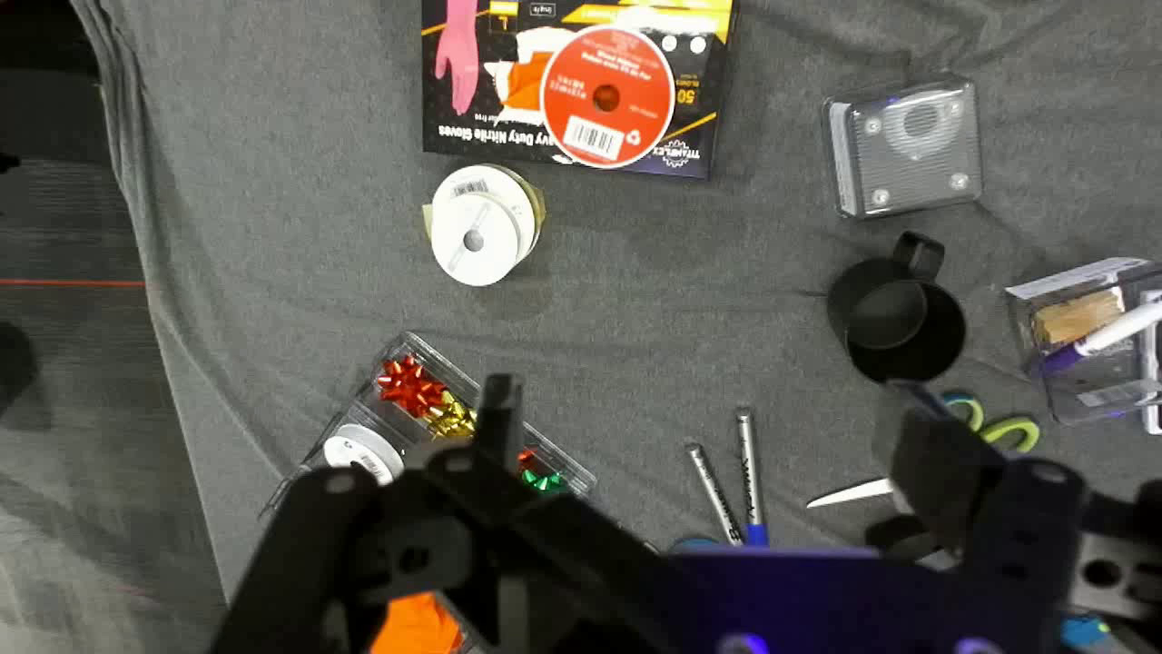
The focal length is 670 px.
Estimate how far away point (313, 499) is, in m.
0.10
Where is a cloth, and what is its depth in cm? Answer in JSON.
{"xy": [655, 316], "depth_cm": 64.1}
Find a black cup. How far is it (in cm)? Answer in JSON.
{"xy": [893, 314], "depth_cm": 56.7}
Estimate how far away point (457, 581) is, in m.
0.12
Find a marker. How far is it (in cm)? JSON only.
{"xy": [712, 487], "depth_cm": 67.5}
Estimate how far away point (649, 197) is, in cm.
60.6
